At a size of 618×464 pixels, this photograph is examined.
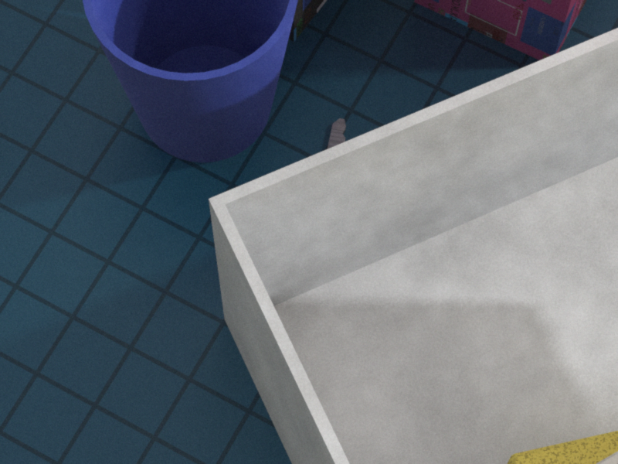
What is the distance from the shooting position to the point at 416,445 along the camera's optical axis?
61.7 cm

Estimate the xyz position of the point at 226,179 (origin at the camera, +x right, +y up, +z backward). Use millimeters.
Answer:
(-34, 22, -662)

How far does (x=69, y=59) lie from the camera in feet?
2.24

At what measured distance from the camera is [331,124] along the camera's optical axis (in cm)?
67.2

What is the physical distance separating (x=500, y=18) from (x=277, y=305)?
0.503 feet

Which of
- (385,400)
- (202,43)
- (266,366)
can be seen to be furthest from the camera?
(202,43)

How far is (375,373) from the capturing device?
2.058 ft

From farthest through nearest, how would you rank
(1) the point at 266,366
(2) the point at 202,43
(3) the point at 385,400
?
(2) the point at 202,43, (3) the point at 385,400, (1) the point at 266,366

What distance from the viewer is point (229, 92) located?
592 mm

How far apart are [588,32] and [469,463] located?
0.20 metres

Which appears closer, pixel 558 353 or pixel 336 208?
pixel 336 208

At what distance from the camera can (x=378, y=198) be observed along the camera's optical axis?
584 millimetres

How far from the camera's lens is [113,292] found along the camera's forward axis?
2.109ft

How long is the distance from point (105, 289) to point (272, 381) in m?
0.11

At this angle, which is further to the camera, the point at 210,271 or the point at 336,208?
the point at 210,271

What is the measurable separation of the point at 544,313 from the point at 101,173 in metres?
0.19

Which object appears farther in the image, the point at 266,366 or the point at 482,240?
the point at 482,240

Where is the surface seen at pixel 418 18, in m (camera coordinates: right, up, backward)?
(0.047, 0.092, -0.691)

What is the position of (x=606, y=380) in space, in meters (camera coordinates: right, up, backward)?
(0.116, -0.058, -0.627)

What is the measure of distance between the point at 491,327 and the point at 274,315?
0.15 metres

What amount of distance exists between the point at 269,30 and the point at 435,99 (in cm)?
8.1

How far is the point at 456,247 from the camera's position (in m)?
0.65

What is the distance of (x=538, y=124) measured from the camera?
59.0 centimetres
